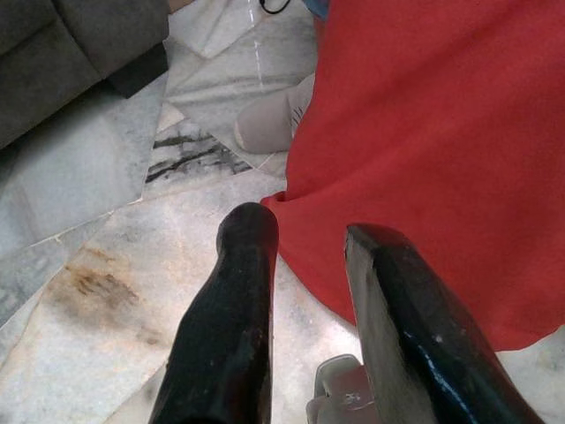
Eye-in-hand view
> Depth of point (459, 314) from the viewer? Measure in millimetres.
Estimated at 62 millimetres.
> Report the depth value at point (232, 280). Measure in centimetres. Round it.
7 centimetres.
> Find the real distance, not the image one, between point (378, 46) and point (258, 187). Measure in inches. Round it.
Best guess: 16 inches.
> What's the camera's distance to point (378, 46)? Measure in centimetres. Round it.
That's 25 centimetres.
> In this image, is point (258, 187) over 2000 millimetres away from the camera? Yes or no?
no
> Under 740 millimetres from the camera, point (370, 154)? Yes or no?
yes
